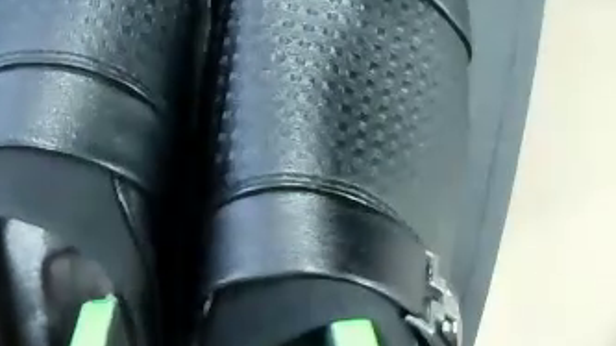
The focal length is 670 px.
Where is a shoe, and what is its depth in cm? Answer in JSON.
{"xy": [335, 115], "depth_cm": 14.2}
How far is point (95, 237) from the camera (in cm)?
14.7
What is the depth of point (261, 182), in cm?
13.6
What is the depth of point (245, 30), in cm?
17.4
